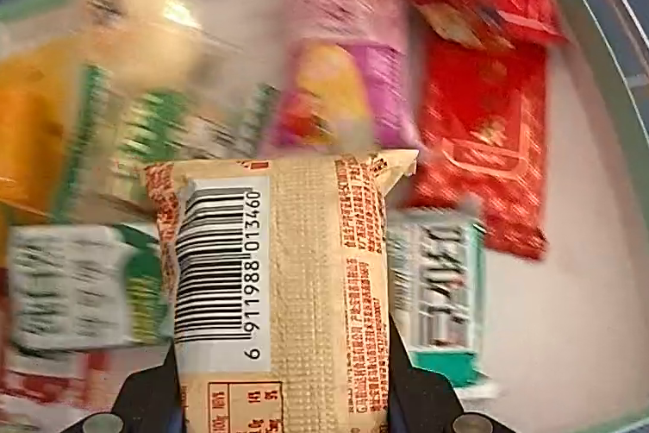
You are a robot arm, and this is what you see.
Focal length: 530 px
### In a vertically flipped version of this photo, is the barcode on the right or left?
left

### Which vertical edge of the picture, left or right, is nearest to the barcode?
left

